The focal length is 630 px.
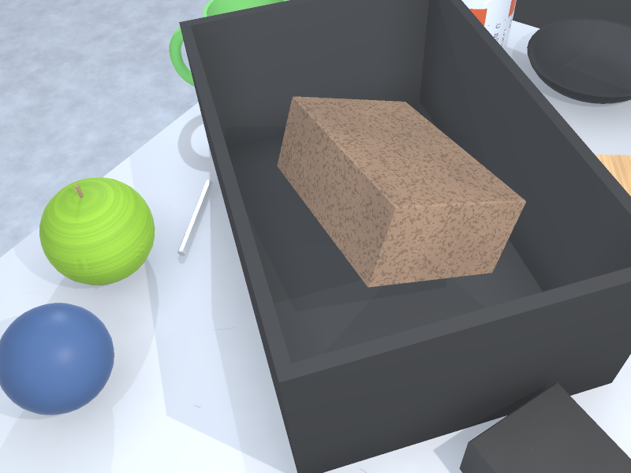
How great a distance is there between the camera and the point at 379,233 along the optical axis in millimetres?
321

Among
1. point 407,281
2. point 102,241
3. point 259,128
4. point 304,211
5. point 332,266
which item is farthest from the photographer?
point 259,128

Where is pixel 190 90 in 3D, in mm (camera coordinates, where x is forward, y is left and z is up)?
(1601, 317, 370)

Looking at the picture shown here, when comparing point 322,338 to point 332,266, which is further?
point 332,266

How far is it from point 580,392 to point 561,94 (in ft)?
0.97

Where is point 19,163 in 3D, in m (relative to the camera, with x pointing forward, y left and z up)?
(1.457, 0.682, 0.168)

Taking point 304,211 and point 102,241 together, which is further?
point 304,211

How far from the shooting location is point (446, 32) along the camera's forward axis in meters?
0.48

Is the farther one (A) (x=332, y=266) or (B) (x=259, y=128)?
(B) (x=259, y=128)

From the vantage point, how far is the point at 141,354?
1.380 ft

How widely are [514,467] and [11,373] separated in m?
0.28

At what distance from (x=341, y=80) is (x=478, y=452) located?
12.67 inches

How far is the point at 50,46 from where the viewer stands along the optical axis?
5.796ft

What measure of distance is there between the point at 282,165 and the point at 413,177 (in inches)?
4.28

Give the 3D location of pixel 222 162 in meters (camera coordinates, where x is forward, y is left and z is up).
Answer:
(0.361, 0.053, 0.043)

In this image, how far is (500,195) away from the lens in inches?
13.64

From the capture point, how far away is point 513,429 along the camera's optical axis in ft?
1.09

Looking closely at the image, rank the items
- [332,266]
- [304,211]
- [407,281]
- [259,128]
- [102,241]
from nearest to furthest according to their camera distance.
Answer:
[407,281] < [102,241] < [332,266] < [304,211] < [259,128]

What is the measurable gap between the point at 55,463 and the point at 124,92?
137.3 cm

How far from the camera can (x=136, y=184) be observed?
20.65 inches

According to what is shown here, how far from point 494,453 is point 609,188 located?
151mm

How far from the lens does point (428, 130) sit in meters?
0.40

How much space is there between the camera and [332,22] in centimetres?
48.6
